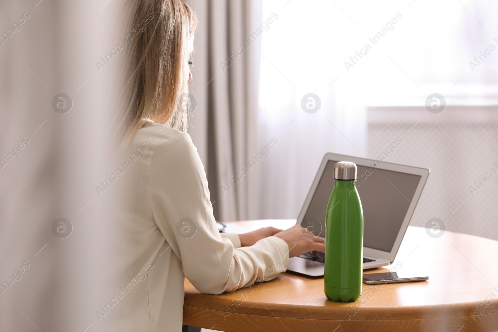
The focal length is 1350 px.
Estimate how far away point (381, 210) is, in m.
3.01
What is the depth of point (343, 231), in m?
2.63
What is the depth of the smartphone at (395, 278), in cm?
281.5
